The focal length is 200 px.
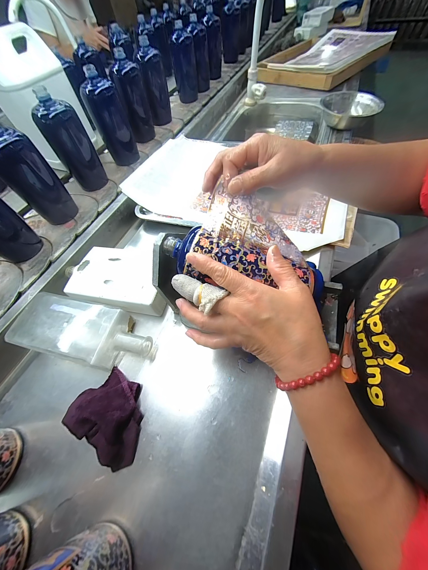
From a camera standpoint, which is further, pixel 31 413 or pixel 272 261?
pixel 31 413

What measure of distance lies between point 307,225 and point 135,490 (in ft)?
1.604

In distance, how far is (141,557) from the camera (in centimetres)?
21.0

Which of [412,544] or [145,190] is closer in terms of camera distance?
[412,544]

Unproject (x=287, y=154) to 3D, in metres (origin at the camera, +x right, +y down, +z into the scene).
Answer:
(0.081, -0.145, 0.222)

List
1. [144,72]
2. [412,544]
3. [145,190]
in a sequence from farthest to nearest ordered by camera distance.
[144,72] > [145,190] > [412,544]

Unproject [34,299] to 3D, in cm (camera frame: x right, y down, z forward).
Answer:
(-30.4, 2.4, 33.9)

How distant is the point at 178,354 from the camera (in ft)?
1.031

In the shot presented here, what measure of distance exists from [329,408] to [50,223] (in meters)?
0.618

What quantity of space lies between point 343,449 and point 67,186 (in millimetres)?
748

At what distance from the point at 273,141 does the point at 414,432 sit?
0.301 meters

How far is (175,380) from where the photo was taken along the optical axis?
29.5 centimetres

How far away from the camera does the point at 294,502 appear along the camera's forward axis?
0.210m

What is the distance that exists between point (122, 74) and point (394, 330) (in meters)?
0.787

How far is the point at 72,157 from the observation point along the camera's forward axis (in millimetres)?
478

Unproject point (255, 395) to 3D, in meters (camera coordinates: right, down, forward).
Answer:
(0.055, 0.148, 0.268)

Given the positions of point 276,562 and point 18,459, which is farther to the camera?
point 18,459

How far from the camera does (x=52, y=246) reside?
43.0 cm

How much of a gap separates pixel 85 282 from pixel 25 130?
443 mm

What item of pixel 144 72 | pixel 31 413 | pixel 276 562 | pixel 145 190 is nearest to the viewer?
pixel 276 562

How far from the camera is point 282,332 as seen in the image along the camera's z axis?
7.18 inches

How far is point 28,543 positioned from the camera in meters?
0.218

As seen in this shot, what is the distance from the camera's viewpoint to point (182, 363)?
0.306 metres
